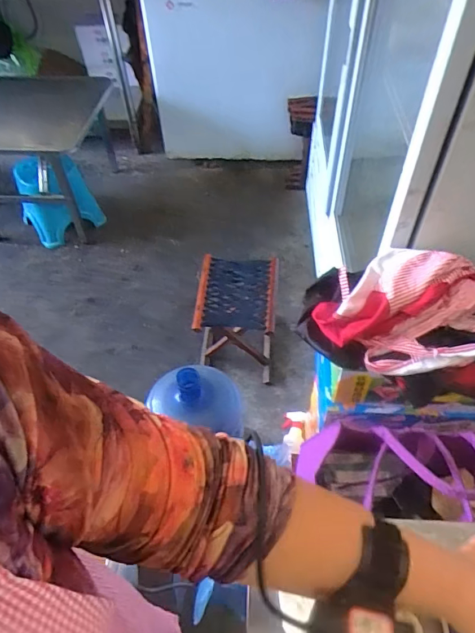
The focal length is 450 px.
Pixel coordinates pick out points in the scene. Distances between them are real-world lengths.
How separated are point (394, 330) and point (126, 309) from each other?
1.227 meters

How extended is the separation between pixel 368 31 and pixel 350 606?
1415 millimetres

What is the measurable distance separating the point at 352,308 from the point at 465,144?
0.997 ft

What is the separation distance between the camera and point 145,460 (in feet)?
0.904

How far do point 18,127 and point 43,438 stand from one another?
2.244m

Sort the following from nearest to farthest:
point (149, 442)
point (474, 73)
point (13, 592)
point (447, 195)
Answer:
point (13, 592), point (149, 442), point (474, 73), point (447, 195)

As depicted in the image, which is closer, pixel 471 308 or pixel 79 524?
pixel 79 524

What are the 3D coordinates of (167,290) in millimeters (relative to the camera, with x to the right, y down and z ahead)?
(-276, -102, 1785)

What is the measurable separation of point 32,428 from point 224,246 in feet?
5.814

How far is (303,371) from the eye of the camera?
5.100 ft

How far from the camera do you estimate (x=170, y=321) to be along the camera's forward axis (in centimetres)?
171.3

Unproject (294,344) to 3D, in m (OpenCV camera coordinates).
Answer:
(0.217, 0.107, 1.718)

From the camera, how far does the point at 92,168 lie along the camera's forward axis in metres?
2.221

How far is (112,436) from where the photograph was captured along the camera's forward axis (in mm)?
261

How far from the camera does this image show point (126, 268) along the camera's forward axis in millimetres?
1835

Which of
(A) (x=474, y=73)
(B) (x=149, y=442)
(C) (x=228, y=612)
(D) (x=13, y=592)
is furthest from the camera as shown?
(C) (x=228, y=612)

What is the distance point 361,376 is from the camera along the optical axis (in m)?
0.767

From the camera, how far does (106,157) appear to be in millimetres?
2208

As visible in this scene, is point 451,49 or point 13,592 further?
point 451,49

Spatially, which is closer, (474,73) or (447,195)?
(474,73)

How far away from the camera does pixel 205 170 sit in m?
2.224

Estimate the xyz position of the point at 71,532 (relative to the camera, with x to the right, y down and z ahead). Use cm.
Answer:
(-9.2, 12.0, 25.0)

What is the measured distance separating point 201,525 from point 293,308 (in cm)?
142.7
